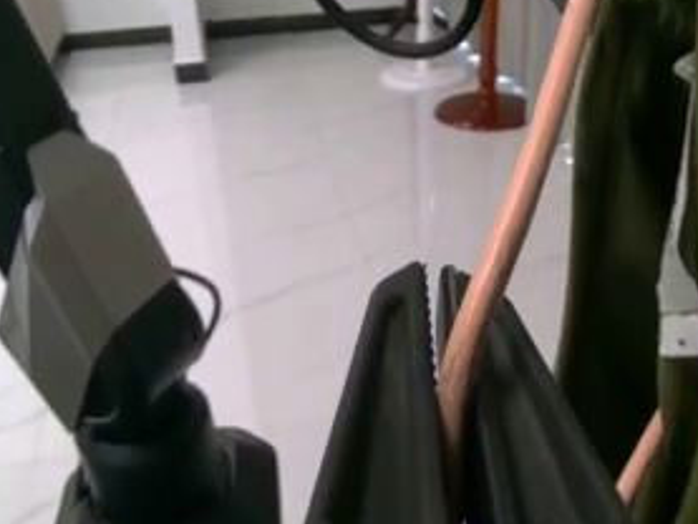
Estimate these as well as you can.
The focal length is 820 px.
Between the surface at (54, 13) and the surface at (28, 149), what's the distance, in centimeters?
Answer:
385.0 cm
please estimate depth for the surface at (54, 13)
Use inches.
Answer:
153.8 in
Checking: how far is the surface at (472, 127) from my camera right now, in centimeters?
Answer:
304.1 cm
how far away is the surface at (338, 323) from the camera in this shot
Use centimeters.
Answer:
200.2 cm
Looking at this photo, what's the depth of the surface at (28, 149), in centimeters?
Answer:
41.8 cm
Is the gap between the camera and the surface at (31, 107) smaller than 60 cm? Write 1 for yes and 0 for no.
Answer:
1
